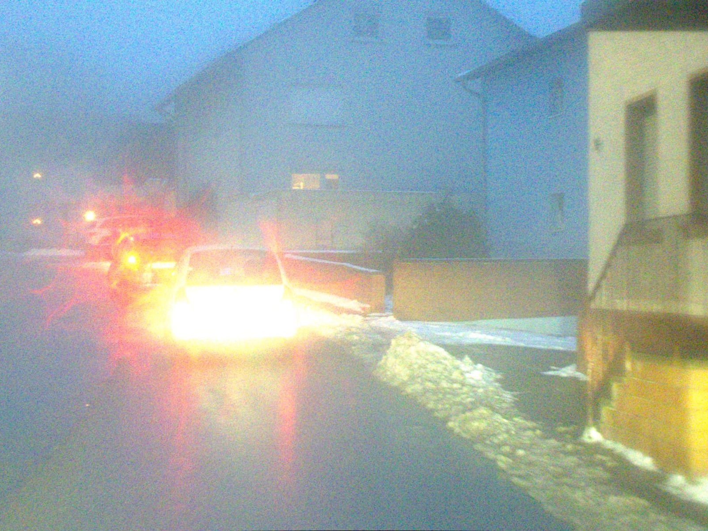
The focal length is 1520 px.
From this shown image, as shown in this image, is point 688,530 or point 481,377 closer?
point 688,530

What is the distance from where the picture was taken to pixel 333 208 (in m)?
40.4

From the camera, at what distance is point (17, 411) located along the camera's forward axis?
13313 millimetres

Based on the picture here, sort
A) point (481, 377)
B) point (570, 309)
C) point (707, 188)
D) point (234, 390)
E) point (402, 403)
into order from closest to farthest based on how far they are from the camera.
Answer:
point (707, 188) < point (402, 403) < point (481, 377) < point (234, 390) < point (570, 309)

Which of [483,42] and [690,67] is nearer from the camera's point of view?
[690,67]

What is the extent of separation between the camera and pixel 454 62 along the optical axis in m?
50.0

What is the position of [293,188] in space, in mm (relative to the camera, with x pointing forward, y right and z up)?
(48523, -1933, 2450)

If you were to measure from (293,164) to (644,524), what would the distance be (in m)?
40.9

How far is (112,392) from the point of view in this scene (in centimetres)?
1480

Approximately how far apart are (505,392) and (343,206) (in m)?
26.7

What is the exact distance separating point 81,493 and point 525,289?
17.3m

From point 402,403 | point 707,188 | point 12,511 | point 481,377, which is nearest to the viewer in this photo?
point 12,511

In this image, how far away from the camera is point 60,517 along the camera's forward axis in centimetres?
852

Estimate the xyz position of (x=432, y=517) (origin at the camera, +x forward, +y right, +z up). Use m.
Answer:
(8.50, 0.44, -1.40)

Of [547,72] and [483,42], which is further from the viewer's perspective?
[483,42]

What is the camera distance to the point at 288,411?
1790 cm

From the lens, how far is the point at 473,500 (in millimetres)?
8955

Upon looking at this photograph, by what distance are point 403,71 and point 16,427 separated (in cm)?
3815

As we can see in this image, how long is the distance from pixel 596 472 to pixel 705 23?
11.2 feet

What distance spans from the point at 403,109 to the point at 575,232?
1453 cm

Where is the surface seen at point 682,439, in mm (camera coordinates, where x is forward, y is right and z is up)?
(9479, 2054, -1077)

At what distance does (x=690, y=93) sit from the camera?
13.2 metres

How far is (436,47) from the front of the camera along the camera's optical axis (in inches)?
1962
